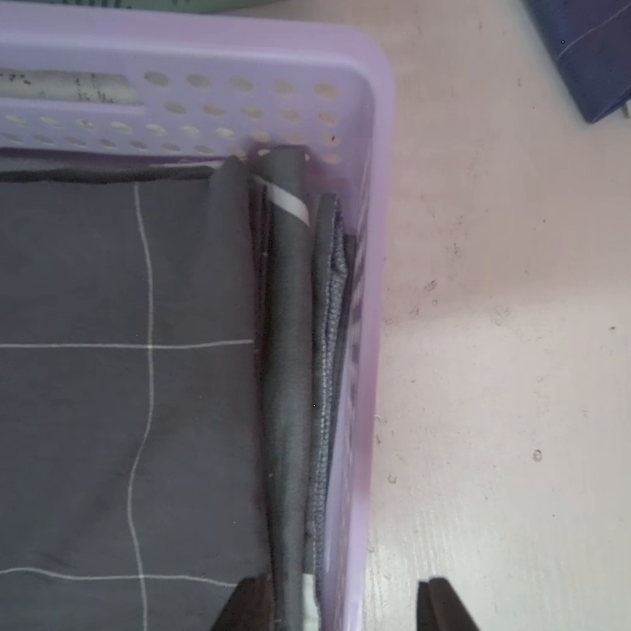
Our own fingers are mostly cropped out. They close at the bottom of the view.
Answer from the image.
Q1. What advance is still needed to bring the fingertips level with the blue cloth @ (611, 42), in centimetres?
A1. 18.7

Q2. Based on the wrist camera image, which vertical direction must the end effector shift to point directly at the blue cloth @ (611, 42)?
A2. up

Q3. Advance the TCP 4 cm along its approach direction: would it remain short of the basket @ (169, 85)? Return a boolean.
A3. true

